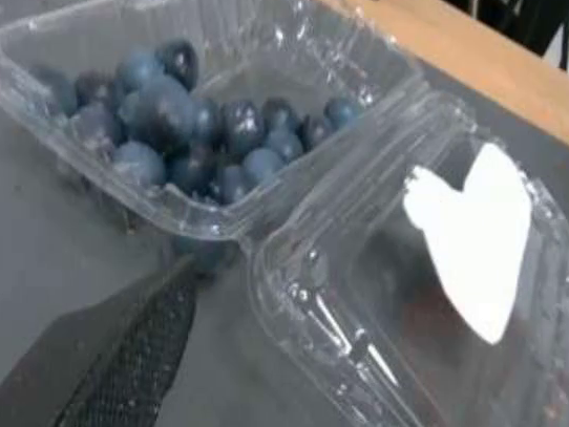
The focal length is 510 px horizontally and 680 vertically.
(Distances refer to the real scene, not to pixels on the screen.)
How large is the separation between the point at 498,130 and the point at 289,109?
0.205 m

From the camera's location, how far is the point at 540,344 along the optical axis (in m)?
0.204

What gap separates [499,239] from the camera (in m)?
0.204

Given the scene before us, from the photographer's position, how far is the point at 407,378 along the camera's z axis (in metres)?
0.171

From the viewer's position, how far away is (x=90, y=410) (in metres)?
0.081

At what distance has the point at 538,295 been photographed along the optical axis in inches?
8.96

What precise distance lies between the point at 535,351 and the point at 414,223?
0.232 feet

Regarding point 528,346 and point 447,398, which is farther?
point 528,346

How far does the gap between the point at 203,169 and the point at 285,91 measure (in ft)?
0.378

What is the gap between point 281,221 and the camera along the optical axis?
6.71 inches

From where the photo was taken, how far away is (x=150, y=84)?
0.189 metres

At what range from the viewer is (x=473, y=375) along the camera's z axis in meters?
0.181

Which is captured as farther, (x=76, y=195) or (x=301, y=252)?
(x=76, y=195)

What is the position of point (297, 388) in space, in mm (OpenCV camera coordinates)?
(4, 41, 160)

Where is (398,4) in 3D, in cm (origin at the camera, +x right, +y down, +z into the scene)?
(11.8, -16.2, 52.3)

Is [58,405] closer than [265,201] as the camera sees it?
Yes

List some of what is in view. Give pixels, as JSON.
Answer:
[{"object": "lid", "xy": [434, 308]}]

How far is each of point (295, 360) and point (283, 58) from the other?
0.629 feet
